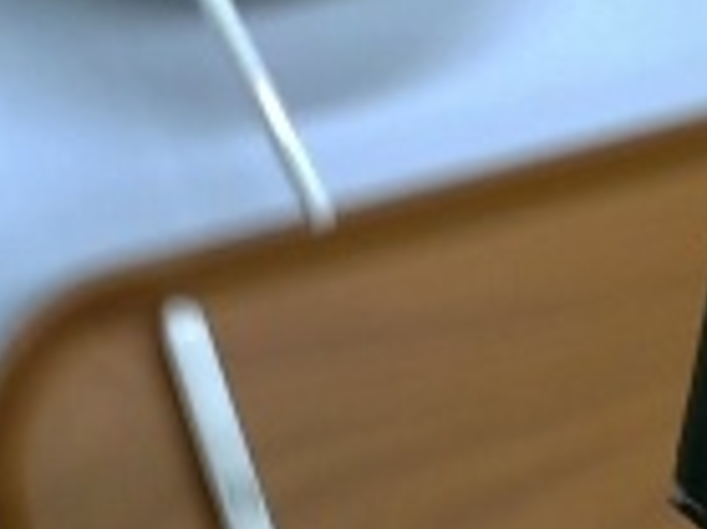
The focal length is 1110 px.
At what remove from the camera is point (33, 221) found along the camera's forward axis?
0.18 m

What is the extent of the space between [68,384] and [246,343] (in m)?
0.03

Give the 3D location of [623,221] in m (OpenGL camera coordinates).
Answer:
(0.050, 0.008, -0.226)

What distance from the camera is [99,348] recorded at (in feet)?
0.57

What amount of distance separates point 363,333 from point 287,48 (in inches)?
2.38

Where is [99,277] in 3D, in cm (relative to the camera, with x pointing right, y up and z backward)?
(-4.0, -0.2, -16.9)

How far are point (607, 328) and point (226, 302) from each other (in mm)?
73

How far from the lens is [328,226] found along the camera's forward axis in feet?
0.63

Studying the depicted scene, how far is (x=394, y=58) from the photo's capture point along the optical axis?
22.7cm

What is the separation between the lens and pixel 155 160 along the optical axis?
0.20 m

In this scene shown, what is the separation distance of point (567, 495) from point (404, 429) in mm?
31

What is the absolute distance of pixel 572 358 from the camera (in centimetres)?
20.9

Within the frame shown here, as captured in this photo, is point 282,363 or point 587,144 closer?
point 282,363

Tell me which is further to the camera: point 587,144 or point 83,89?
point 587,144

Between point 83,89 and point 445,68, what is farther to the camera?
point 445,68

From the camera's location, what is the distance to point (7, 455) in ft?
0.53

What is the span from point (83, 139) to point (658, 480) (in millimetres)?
118

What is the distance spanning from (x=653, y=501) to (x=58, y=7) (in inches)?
5.47

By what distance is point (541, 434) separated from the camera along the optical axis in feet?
0.66

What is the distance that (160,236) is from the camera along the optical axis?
193 millimetres

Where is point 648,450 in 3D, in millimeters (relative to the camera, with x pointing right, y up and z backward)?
(51, -33, -207)
